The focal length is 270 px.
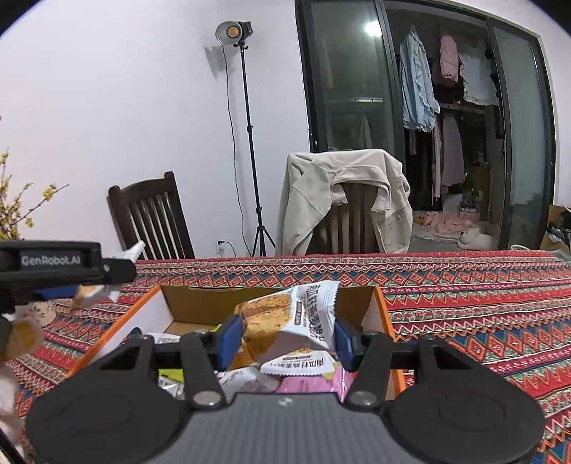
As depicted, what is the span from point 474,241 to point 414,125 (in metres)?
1.281

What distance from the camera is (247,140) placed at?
1640mm

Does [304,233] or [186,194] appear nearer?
[304,233]

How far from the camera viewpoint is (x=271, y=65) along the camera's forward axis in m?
1.482

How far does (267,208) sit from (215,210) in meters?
0.435

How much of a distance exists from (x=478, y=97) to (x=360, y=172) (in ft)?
7.659

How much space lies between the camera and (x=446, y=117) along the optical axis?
2.394 m

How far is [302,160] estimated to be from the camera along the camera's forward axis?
3.485 ft

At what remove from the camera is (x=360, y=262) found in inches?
22.07

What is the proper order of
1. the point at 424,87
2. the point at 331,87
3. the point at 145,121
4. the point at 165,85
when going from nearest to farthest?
1. the point at 145,121
2. the point at 165,85
3. the point at 331,87
4. the point at 424,87

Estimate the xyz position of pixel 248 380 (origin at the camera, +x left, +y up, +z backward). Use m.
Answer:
(0.035, -0.111, -0.222)

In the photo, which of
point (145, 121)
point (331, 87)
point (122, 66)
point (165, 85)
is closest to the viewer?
point (122, 66)

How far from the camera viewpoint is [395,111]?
1.592 m

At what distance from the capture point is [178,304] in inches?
15.61

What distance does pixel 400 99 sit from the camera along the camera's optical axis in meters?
1.562

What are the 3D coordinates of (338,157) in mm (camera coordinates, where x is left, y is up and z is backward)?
(-219, 423, -1047)

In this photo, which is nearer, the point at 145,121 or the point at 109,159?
the point at 109,159

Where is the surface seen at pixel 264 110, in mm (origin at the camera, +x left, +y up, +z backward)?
(151, 998, -1598)

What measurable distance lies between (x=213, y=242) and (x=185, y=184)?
0.414 m

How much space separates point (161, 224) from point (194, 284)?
624mm

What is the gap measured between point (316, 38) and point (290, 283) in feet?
6.424

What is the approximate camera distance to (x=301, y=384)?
0.630 ft

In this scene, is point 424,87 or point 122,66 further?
point 424,87
